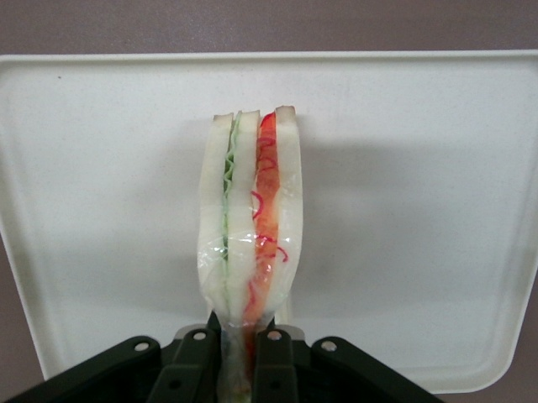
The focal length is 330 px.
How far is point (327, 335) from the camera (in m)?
0.263
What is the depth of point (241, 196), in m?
0.146
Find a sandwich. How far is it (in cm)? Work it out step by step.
Pixel: (249, 243)
Edges: (197, 254), (300, 254)
Size in pixels = 300 - 197 = 103 px
True size: about 4.3 cm
Depth = focal length * true size / size in pixels = 330 * 4.3 / 103 = 13.8 cm
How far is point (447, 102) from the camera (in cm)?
21.1
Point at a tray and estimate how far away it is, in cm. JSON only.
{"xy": [419, 209], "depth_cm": 23.3}
